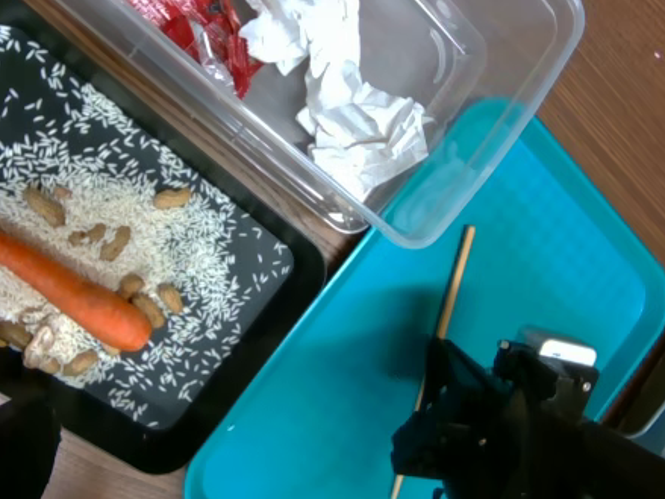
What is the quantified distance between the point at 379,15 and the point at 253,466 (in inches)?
13.89

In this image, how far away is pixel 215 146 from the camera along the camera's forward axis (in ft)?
1.107

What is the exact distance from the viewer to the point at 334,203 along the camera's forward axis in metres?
0.364

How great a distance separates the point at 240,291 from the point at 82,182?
0.130 metres

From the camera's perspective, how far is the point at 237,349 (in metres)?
0.359

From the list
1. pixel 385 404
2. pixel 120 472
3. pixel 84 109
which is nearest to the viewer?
pixel 84 109

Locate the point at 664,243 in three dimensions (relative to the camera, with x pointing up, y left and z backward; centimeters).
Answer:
(0.6, -32.4, -50.6)

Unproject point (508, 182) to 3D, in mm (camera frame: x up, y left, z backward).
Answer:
(56, -146, -424)

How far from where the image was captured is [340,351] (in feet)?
1.282

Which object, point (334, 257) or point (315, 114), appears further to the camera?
point (334, 257)

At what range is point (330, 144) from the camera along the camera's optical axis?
33.7cm

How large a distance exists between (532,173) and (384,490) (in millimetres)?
298

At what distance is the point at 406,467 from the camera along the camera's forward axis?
0.332 m

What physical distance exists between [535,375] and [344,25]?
0.243 meters

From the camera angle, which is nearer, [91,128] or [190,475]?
[91,128]

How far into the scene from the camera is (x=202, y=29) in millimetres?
296

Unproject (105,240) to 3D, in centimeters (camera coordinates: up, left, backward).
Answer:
(0.6, 15.0, -31.2)

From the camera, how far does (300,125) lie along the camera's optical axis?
34.1 cm

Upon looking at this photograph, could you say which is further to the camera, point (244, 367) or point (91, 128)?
point (244, 367)

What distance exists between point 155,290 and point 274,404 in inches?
5.06

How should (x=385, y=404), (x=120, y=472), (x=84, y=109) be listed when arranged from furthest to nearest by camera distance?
(x=385, y=404) → (x=120, y=472) → (x=84, y=109)

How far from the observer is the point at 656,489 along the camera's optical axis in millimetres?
67

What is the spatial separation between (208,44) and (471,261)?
267 millimetres
